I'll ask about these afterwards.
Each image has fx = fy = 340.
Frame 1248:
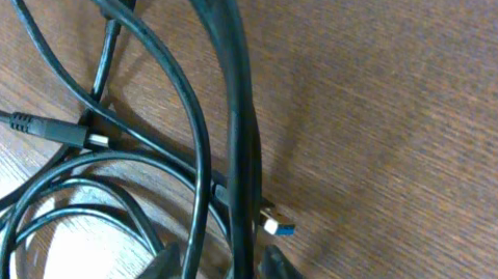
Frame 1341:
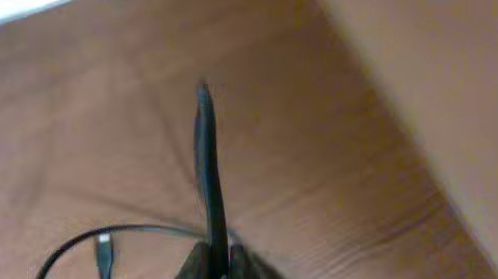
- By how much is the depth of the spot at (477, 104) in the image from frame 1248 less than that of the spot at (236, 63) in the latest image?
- 28.9 cm
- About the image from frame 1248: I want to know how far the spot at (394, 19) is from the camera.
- 13.9 cm
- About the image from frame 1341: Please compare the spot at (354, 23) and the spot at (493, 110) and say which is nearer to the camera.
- The spot at (493, 110)
